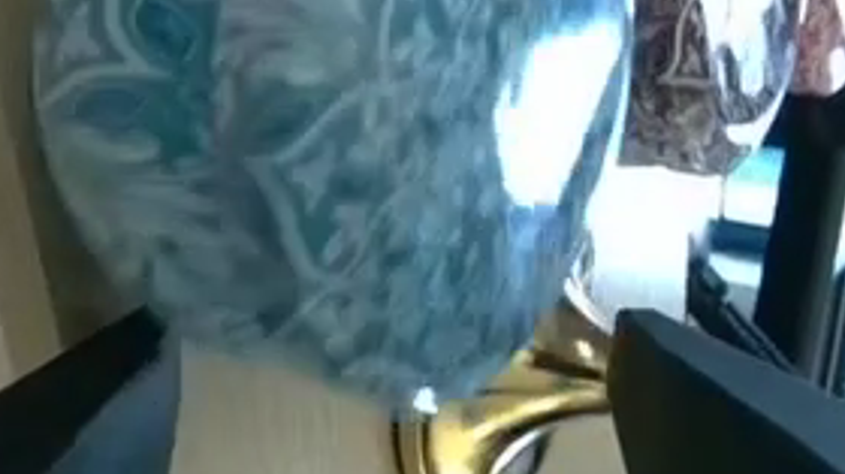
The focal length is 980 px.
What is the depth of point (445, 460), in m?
0.166
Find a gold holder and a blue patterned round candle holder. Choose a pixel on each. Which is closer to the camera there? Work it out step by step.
Gold holder: at (469, 451), depth: about 16.9 cm
Blue patterned round candle holder: at (330, 49), depth: about 7.7 cm
Depths: 7.7 < 16.9
Answer: blue patterned round candle holder
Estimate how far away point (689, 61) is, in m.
0.133
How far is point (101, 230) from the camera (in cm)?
9.1
